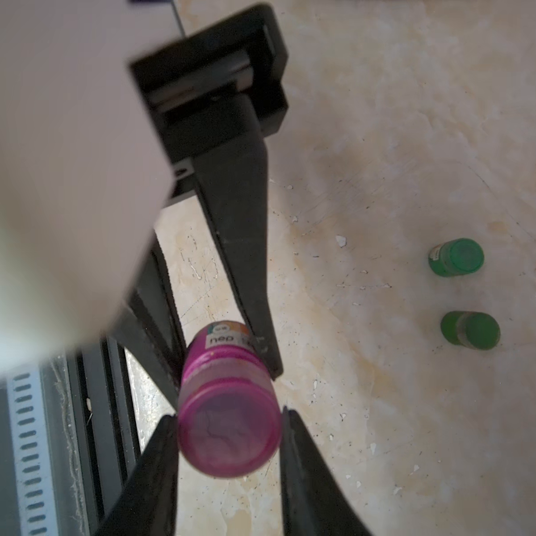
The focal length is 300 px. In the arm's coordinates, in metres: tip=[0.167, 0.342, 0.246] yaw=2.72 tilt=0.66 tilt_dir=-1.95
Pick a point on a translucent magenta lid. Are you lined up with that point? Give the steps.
Translucent magenta lid: at (228, 431)
Spot straight below the gripper: (226, 429)
Error right in the image ≈ 0.001 m
Error up in the image ≈ 0.000 m
Image right, in the arm's axes = (cos(yaw), sin(yaw)) = (cos(2.72), sin(2.72)) = (-0.912, 0.409)
Image up, in the arm's axes = (-sin(yaw), cos(yaw)) = (-0.409, -0.912)
Move = error right * image right + error up * image up = 0.001 * (-0.912, 0.409) + 0.000 * (-0.409, -0.912) = (-0.001, 0.000) m
New position = tip + move = (0.167, 0.342) + (-0.001, 0.000) = (0.166, 0.342) m
Distance to move = sqrt((-0.001)^2 + 0.000^2) = 0.001 m
Lined up (within 0.02 m)? 0.001 < 0.02, so yes
